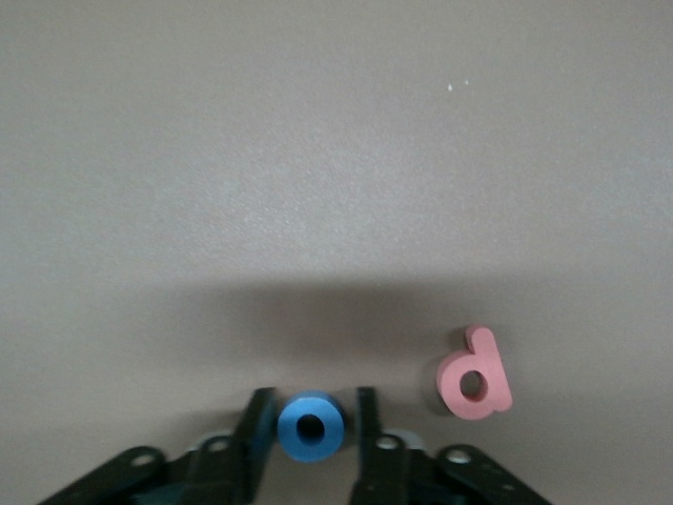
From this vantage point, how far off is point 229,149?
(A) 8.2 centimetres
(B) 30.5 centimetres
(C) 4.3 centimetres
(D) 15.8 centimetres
D
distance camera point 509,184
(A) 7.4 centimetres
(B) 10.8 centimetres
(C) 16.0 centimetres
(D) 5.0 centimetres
C
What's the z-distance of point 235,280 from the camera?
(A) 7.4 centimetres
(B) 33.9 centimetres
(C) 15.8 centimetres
C
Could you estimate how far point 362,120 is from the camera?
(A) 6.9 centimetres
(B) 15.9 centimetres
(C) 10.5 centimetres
B
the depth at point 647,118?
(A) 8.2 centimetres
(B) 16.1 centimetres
B
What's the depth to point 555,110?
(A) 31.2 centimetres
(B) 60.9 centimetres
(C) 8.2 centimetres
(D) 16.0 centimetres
D
